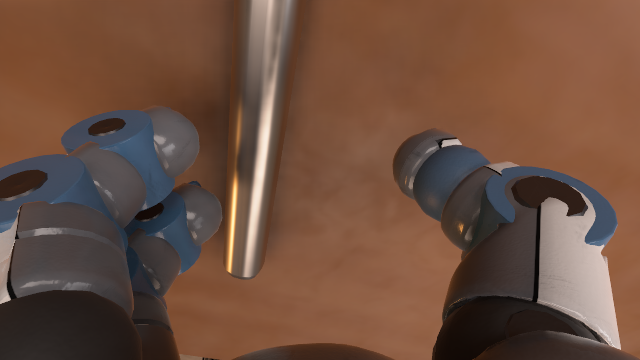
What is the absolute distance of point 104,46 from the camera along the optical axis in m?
0.113

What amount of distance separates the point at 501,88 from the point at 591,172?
0.244 feet

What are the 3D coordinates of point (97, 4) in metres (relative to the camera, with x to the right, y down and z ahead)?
(-0.070, -0.055, 0.105)

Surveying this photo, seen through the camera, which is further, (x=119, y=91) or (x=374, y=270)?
(x=374, y=270)

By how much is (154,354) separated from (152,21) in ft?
0.324

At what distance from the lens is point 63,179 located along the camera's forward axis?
67mm

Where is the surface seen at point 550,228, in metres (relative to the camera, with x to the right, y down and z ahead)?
(0.047, 0.010, 0.067)

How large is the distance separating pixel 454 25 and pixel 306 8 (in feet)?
0.168

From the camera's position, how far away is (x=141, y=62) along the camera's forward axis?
0.117m

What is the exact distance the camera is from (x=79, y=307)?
0.047m

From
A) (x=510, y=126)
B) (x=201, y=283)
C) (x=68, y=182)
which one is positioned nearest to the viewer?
(x=68, y=182)

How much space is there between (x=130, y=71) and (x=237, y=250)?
0.084 meters

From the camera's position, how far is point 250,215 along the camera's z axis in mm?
138

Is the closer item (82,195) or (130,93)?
(82,195)

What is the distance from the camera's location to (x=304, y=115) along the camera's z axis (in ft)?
0.436

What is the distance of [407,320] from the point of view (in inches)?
9.41

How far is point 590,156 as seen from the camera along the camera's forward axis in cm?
15.4

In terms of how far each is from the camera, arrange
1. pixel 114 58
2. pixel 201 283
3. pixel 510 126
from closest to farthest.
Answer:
pixel 114 58 < pixel 510 126 < pixel 201 283

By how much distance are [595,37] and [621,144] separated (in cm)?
6.0

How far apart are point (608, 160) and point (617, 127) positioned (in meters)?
0.019

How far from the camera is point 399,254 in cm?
19.1

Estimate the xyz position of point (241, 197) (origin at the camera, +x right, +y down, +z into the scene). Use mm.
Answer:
(-31, 7, 133)

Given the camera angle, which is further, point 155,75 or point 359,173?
point 359,173
